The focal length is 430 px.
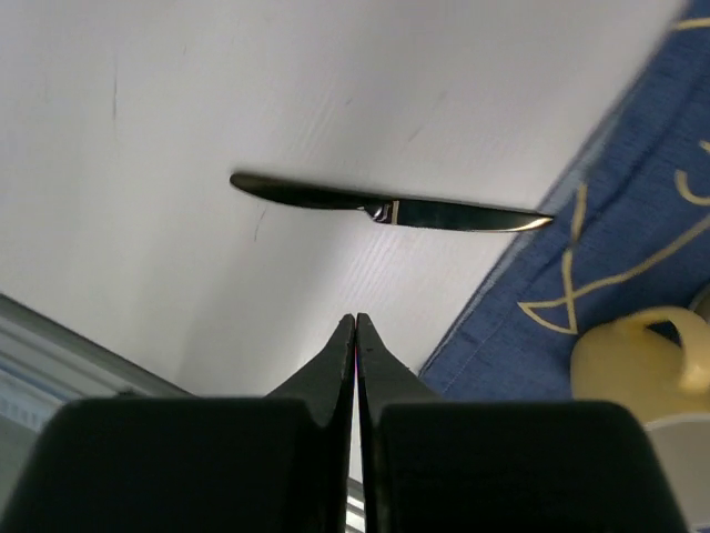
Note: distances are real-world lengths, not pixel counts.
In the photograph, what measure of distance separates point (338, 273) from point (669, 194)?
212mm

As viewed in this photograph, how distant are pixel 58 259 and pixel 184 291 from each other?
4.38 inches

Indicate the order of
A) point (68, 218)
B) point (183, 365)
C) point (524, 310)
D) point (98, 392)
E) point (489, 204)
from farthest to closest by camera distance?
point (98, 392) > point (183, 365) > point (68, 218) > point (524, 310) > point (489, 204)

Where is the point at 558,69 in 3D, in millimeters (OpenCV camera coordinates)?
(112, -112, 240)

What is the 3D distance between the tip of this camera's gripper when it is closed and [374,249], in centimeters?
15.8

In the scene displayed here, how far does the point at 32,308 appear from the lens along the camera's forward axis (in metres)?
0.380

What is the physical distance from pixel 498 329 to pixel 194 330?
24.2cm

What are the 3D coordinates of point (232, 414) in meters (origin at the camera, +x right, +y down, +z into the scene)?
(-0.010, 0.011, 0.034)

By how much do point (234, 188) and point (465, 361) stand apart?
0.209 meters

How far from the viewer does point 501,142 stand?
0.261m

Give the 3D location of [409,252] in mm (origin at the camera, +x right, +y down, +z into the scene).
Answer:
(35, -12, 301)

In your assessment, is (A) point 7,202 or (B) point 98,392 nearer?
(A) point 7,202

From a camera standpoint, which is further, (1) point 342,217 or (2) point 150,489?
(1) point 342,217

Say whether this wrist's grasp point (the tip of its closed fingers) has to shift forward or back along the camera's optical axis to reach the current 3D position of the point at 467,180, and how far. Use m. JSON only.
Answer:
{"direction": "forward", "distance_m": 0.124}

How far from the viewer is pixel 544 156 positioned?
0.854 ft

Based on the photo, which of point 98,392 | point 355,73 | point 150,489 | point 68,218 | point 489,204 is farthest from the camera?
point 98,392

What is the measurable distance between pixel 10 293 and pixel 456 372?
0.388 metres

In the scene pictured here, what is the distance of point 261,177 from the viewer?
0.294 metres

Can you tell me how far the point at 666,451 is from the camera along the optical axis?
255 mm

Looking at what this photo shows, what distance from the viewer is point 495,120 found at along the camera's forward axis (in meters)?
0.256

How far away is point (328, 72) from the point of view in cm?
26.0

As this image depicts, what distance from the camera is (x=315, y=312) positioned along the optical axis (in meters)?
0.334

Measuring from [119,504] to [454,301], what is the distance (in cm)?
29.4

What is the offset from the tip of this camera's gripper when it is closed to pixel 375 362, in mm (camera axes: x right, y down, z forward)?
(6, 3, -50)

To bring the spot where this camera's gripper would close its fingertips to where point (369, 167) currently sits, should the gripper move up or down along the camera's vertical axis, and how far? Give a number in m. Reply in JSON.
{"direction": "up", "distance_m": 0.084}

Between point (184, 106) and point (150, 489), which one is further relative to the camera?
point (184, 106)

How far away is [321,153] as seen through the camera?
281 mm
